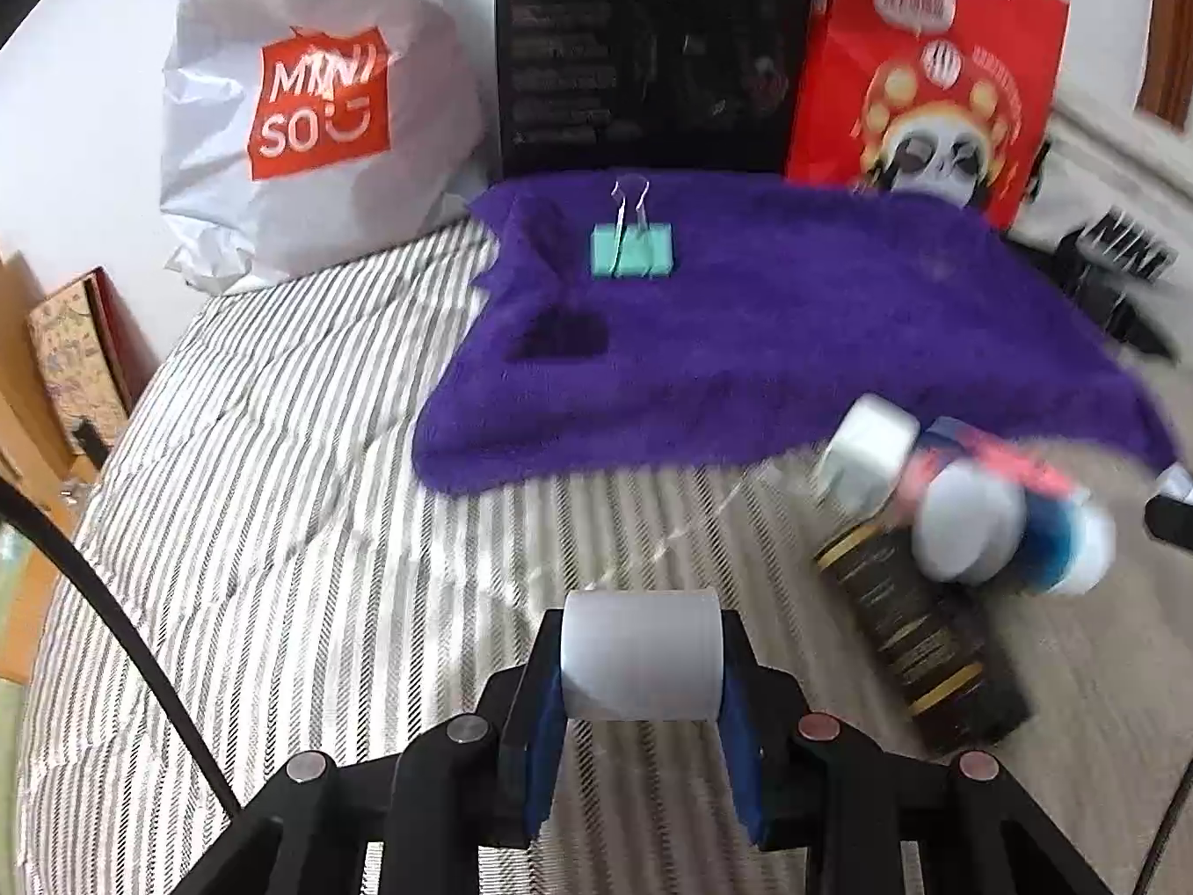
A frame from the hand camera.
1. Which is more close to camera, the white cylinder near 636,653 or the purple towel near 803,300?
The white cylinder
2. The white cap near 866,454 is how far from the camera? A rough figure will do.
7 inches
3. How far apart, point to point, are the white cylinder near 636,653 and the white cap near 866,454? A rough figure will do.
4 inches
